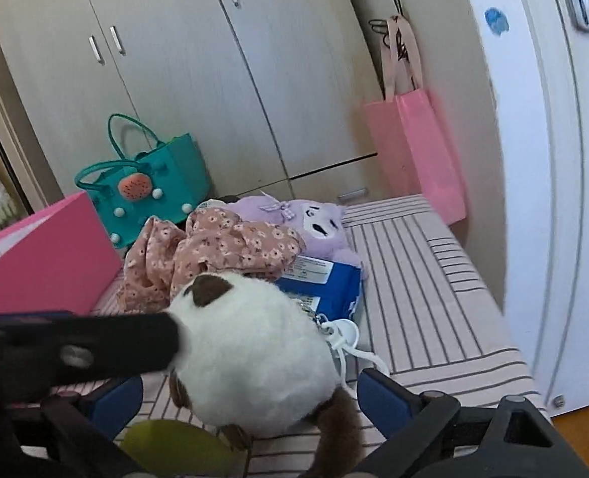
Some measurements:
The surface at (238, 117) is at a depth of 1049mm.
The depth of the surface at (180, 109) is 1020mm.
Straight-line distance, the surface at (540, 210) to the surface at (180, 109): 939mm.
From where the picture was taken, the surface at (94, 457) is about 54mm away.
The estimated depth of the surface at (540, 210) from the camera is 489mm.
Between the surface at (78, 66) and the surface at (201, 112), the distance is 426mm.
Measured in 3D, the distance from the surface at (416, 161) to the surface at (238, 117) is 583mm.
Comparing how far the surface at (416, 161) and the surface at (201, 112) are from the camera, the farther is the surface at (201, 112).
